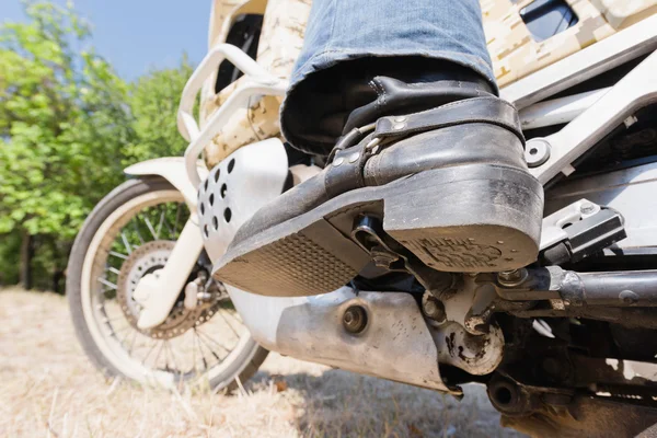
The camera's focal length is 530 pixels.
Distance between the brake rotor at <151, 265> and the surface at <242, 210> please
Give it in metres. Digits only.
0.74
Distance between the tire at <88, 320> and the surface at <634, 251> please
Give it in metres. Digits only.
1.44
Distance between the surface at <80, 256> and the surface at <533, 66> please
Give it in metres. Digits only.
1.37
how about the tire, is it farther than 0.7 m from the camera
yes
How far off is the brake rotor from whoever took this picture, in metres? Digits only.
1.58
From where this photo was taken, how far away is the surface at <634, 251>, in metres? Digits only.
0.69
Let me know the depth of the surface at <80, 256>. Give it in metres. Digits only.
1.60
